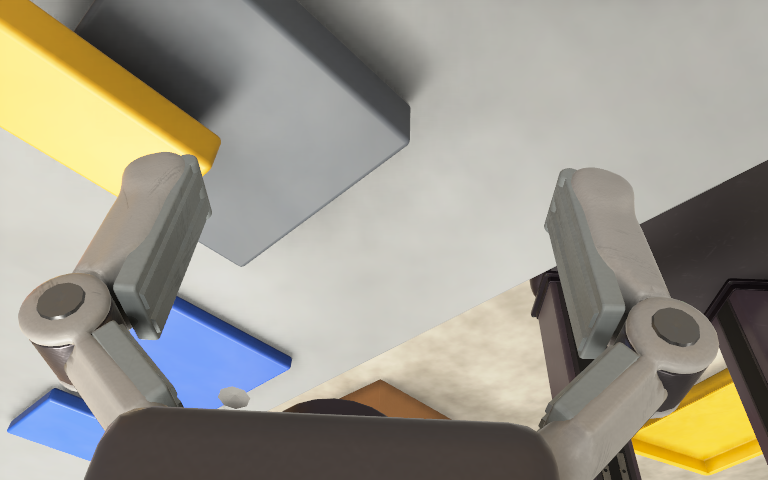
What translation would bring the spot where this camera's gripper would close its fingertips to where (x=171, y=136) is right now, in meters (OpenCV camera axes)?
(-0.053, -0.016, 0.030)

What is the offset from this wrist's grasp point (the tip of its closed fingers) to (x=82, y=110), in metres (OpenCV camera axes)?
(-0.072, -0.021, 0.024)

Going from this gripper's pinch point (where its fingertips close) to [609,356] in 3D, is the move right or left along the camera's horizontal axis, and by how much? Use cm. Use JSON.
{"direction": "right", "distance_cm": 3.4}

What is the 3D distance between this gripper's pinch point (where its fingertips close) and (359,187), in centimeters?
10.8

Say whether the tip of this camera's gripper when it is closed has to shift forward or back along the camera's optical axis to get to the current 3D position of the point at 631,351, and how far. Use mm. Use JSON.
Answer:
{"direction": "back", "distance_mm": 35}

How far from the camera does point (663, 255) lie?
108.6cm

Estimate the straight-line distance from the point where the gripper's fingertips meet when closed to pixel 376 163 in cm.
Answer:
6.9

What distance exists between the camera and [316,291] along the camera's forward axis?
27.5 cm

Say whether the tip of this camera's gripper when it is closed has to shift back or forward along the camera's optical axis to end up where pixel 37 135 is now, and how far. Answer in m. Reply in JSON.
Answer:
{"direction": "forward", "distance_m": 0.030}

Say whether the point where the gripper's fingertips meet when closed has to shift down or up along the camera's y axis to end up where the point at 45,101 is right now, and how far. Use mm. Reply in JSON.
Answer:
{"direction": "up", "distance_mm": 23}

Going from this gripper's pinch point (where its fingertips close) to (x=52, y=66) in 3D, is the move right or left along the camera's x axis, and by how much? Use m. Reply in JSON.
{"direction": "left", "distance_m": 0.075}

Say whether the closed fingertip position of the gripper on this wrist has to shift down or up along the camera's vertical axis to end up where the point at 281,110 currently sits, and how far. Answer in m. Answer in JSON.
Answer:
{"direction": "up", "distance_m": 0.028}

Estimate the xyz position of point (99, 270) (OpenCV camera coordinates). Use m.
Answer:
(-0.045, 0.005, 0.093)

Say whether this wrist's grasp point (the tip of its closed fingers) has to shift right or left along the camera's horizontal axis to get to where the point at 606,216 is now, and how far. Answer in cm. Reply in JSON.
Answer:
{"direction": "right", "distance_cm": 4.0}

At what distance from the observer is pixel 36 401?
14.36 inches

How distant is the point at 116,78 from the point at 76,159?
0.026 m

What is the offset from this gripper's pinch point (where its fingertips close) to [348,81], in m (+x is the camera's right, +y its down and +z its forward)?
(-0.009, -0.035, 0.050)

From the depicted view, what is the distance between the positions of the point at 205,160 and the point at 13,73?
47mm

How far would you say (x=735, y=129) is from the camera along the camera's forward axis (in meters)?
0.201

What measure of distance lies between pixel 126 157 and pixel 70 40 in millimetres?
30
